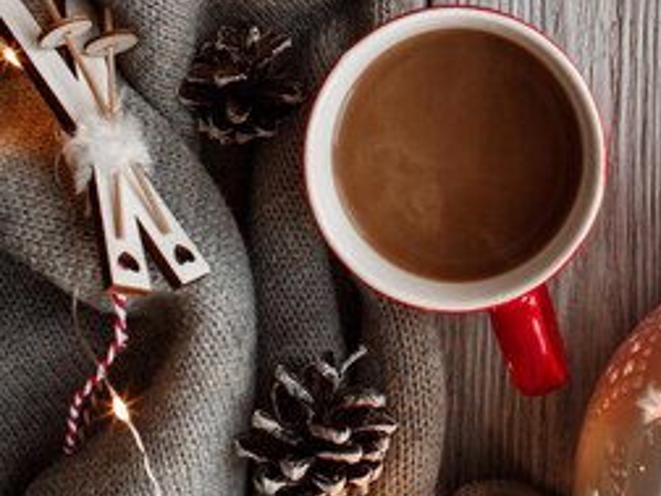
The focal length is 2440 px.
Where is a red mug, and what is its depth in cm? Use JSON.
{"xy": [497, 292], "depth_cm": 68.9}
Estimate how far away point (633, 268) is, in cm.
75.3
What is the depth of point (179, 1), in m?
0.723
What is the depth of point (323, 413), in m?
0.716
